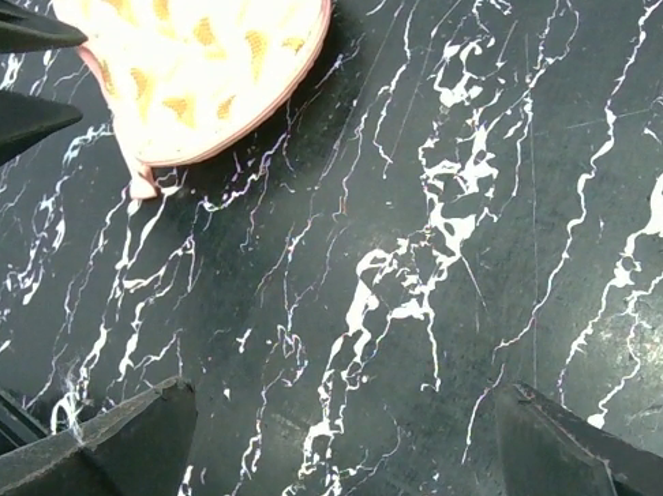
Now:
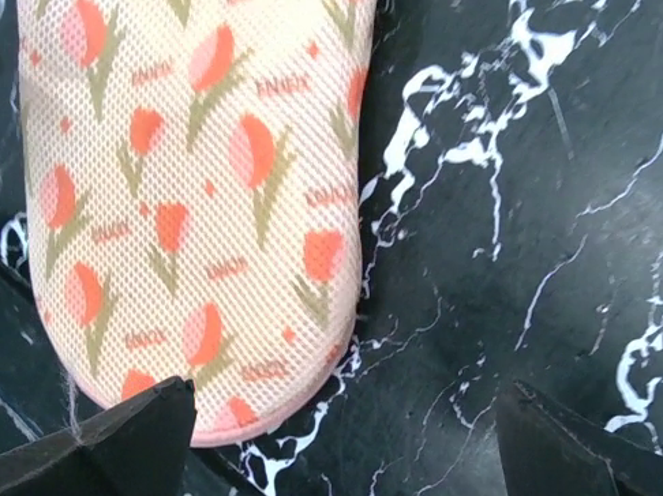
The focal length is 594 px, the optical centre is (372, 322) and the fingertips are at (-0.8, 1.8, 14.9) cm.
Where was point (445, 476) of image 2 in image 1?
out of view
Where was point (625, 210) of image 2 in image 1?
[529, 341]
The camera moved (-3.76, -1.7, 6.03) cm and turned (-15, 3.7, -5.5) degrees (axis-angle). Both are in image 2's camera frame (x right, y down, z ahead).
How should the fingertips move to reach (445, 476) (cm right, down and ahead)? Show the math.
In image 1: out of view, so can't triangulate
Depth ~ 26.0 cm
Right of the camera = (x - centre x) * depth / focal length = (445 - 372) * 26.0 / 594 = 3.2 cm
Down from the camera = (y - centre y) * depth / focal length = (476 - 322) * 26.0 / 594 = 6.7 cm
Offset = (right, down, depth) - fingertips = (3.2, 6.7, 26.0) - (-0.8, 1.8, 14.9) = (4.0, 4.9, 11.1) cm
Would closing now pinch that exact spot? no
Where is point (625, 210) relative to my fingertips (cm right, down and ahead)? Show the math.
In image 1: (529, 341)
Lens distortion: small
Without the rotation = (529, 341) rotated by (15, -3.7, 5.5) degrees = (497, 198)
Disparity in x = 497 - 625 = -128 px
Pixels from centre = 497 - 372 = 125 px
Depth = (focal length * move right - pixels from centre * move ahead) / disparity = (594 * (-3.76) - 125 * 6.03) / (-128) = (-2233.44 - 753.75) / (-128) = -2987.19 / (-128) = 23.3 cm
Right of the camera = (x - centre x) * depth / focal length = (625 - 372) * 23.3 / 594 = 9.9 cm
Down from the camera = (y - centre y) * depth / focal length = (210 - 322) * 23.3 / 594 = -4.4 cm
Offset = (right, down, depth) - fingertips = (9.9, -4.4, 23.3) - (-0.8, 1.8, 14.9) = (10.7, -6.2, 8.4) cm
Would closing now pinch that exact spot? no
